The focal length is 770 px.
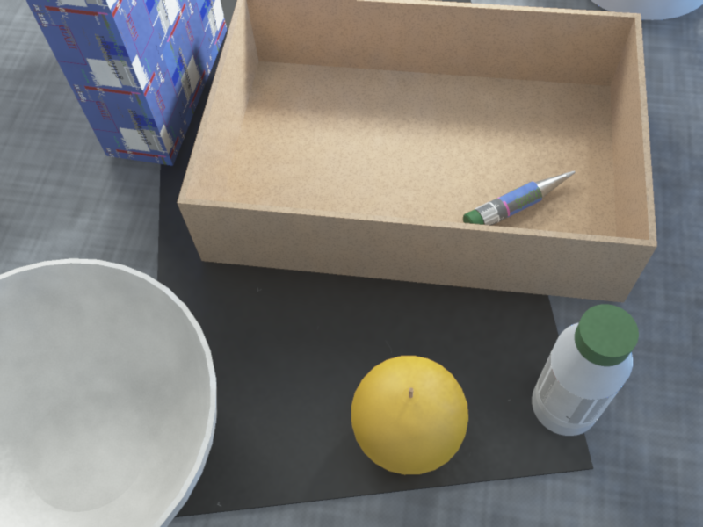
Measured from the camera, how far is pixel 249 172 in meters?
0.593

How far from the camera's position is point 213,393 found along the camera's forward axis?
0.424m

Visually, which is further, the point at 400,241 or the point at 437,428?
the point at 400,241

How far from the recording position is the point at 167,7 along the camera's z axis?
21.51 inches

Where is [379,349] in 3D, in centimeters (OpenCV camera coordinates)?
(1.9, 5.8, 51.8)

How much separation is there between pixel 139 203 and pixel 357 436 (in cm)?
26.3

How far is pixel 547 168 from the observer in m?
0.583

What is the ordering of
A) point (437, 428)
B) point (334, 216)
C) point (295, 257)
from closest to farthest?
point (437, 428) → point (334, 216) → point (295, 257)

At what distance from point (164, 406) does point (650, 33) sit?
501 mm

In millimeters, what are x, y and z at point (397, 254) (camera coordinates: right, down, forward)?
(31, -6, 513)

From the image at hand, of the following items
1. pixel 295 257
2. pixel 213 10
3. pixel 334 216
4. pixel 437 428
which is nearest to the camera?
pixel 437 428

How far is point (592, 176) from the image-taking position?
57.8cm

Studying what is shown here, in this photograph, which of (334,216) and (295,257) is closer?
(334,216)

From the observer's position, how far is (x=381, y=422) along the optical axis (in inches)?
17.02

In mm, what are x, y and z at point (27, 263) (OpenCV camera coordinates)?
(-240, 0, 567)

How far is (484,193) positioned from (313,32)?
19.0 centimetres

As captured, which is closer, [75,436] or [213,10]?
[75,436]

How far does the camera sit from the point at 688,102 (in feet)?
2.023

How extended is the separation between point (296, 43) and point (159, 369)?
29.2 centimetres

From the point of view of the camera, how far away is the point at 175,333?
18.89 inches

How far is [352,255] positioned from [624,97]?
237 millimetres

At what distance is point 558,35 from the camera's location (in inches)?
22.96

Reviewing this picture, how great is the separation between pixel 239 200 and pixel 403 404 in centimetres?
22.7
